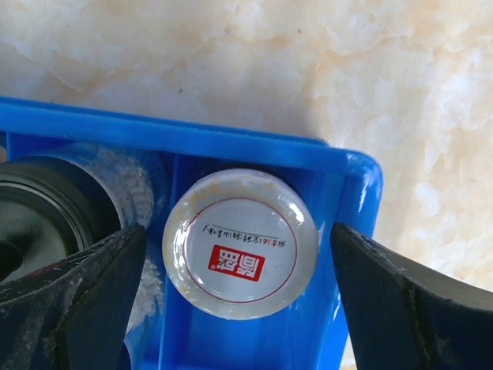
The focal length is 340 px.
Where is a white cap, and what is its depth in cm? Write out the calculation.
Pixel: (241, 241)
Edges: (172, 210), (310, 279)
Apparent size = sqrt((310 - 172)^2 + (279 - 210)^2) = 154 px
Physical size: about 6.0 cm
Depth = focal length * physical size / apparent size = 340 * 6.0 / 154 = 13.2 cm
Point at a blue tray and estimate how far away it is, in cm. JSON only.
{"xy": [310, 334], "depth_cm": 17.4}
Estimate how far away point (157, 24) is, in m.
0.21
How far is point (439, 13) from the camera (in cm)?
20.3
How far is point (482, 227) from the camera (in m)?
0.23
